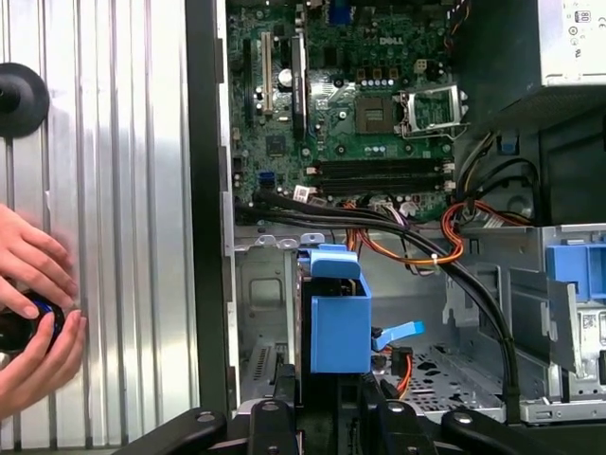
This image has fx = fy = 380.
distance camera the surface at (410, 308)
I need it in inches. Return JSON. Answer: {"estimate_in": 17.0}
Please estimate how far the surface at (413, 28) lies from the surface at (502, 374). I need it in inches. Return JSON. Answer: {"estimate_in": 14.6}
What distance is the surface at (215, 267) from the camera at in inches? Return JSON. Answer: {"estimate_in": 9.9}
What's the range from the camera to the surface at (492, 379) in inches? Return JSON. Answer: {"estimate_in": 13.4}
Please report the distance between the lens and the surface at (502, 374). I need it in inches. Return JSON. Answer: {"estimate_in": 13.3}
Along the viewing direction, how far away is the surface at (450, 276) in inches? Return JSON. Answer: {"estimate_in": 13.3}
Which one's nearer, the surface at (504, 257) or the surface at (413, 28)? Return JSON. Answer: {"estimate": "surface at (504, 257)"}
